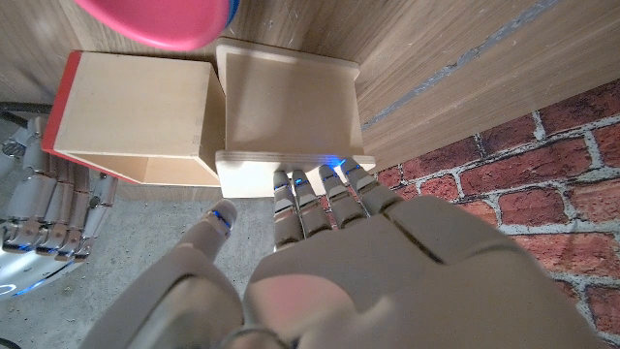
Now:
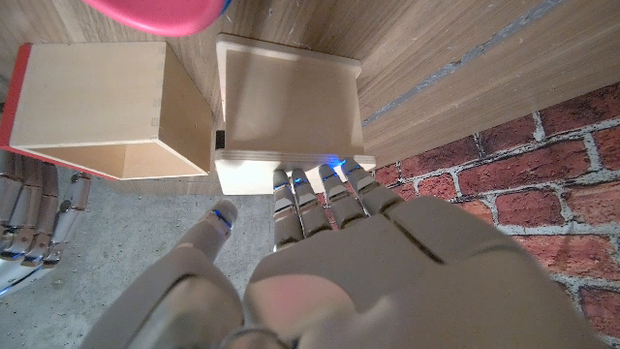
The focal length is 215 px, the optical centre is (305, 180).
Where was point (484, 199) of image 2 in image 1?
[487, 199]
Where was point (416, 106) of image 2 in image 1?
[415, 108]
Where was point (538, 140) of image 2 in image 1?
[538, 139]
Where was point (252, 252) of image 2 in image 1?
[257, 257]
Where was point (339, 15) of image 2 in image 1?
[336, 24]
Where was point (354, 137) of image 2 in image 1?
[353, 137]
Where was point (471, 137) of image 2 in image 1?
[471, 137]
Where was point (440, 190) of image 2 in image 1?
[442, 191]
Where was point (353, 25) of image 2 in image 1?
[349, 33]
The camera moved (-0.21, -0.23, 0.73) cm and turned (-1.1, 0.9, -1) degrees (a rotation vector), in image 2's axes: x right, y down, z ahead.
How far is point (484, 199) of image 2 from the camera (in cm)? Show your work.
In image 1: (487, 199)
Lens distortion: small
Corrected for the turn = (487, 199) rotated by (1.1, -0.9, 1) degrees = (481, 198)
Parallax in x = 481 - 484 = -3 px, too small to triangulate
Estimated depth ≈ 44.6 cm
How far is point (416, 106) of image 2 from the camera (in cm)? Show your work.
In image 1: (415, 108)
Lens distortion: small
Corrected for the turn = (415, 108) rotated by (1.1, -0.9, 1) degrees = (413, 106)
Parallax in x = 413 - 416 = -3 px, too small to triangulate
Estimated depth ≈ 34.0 cm
